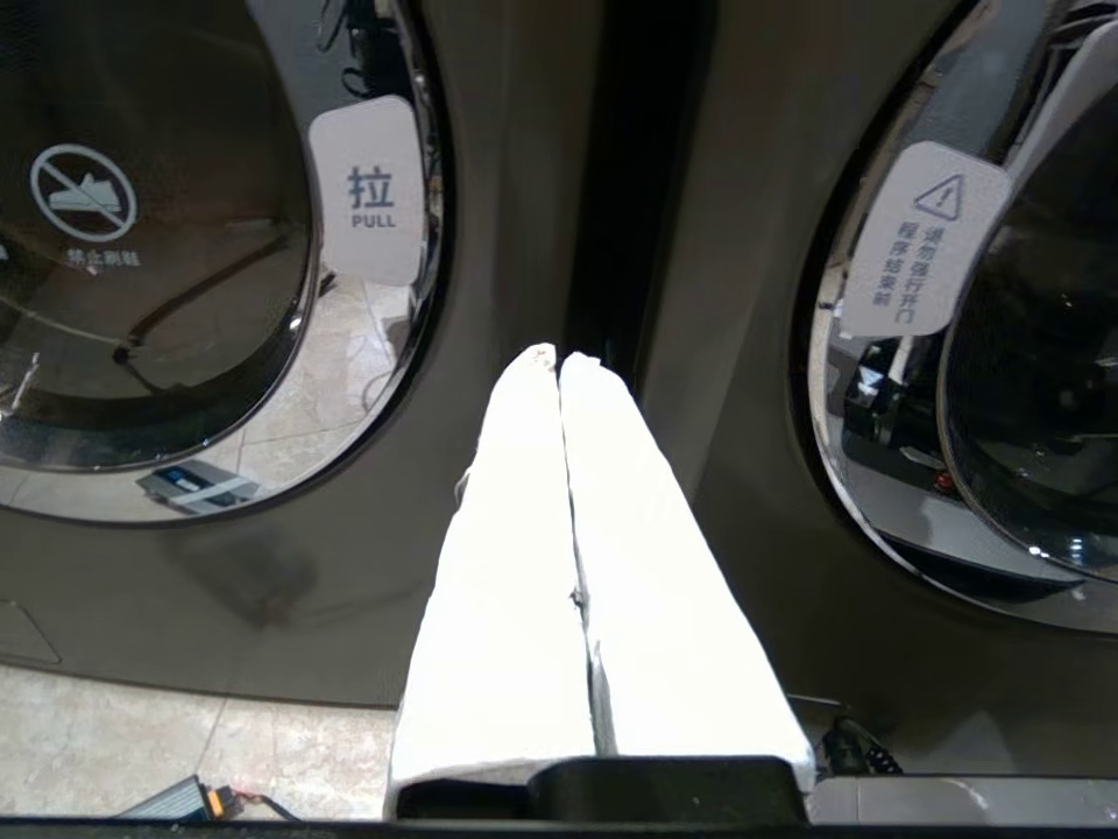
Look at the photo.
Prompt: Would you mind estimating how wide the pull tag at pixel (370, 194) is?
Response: 2.1 inches

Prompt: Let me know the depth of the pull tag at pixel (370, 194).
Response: 15.1 inches

